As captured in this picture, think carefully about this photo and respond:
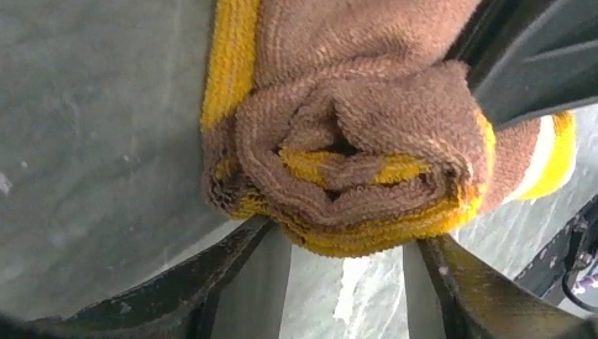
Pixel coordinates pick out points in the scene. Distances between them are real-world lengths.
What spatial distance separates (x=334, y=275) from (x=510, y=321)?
0.14 metres

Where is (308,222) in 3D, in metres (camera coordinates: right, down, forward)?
(0.003, 0.012, 0.127)

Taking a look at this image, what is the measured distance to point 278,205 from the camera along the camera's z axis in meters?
0.13

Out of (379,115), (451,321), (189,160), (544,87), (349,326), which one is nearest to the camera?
(451,321)

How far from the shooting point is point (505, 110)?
16.5 cm

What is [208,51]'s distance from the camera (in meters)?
0.13

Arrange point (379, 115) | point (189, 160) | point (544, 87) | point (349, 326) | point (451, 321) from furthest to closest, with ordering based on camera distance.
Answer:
point (349, 326)
point (544, 87)
point (189, 160)
point (379, 115)
point (451, 321)

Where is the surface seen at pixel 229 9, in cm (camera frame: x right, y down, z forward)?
(-1.5, -3.5, 11.9)

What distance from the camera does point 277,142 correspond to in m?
0.13

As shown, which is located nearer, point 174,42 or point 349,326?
point 174,42

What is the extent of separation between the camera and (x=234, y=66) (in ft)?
0.41

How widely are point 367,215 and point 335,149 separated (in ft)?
0.06

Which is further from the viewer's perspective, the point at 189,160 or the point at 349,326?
the point at 349,326

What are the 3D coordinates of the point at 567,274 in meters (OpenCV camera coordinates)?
(0.240, 0.094, 0.452)

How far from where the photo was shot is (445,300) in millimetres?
81

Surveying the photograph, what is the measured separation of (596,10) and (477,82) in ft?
0.14

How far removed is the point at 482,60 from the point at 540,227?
0.25 metres

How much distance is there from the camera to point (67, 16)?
0.10 meters

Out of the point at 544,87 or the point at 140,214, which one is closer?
the point at 140,214

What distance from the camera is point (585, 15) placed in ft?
0.49

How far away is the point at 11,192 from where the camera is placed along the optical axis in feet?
0.37

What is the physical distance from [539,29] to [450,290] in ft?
0.33

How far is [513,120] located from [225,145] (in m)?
0.09
